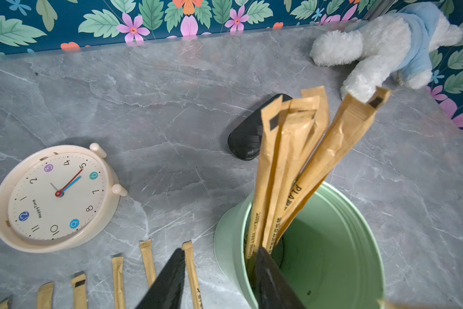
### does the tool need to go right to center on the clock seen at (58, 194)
no

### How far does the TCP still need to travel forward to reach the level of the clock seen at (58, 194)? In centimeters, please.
11.5 cm

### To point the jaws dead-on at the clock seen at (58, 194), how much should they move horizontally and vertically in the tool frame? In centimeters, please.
20.8 cm left and 5.1 cm down

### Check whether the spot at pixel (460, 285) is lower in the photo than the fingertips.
yes

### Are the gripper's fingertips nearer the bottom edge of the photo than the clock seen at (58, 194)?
yes

